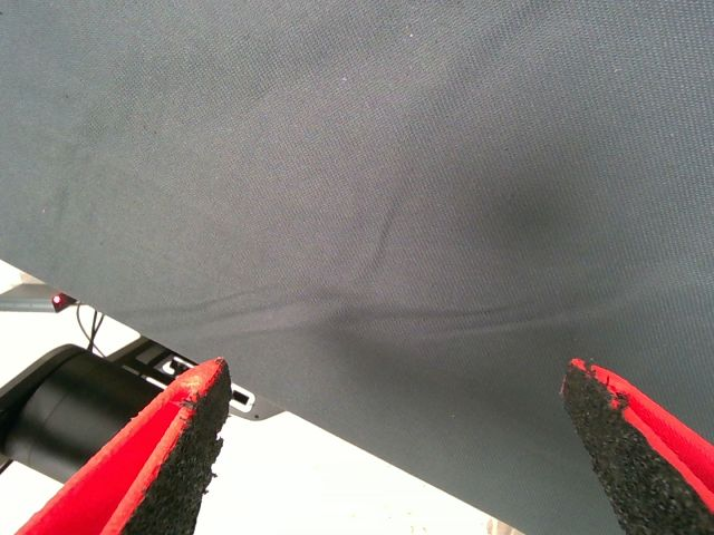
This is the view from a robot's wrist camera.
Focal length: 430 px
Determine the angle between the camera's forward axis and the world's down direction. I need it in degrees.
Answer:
26
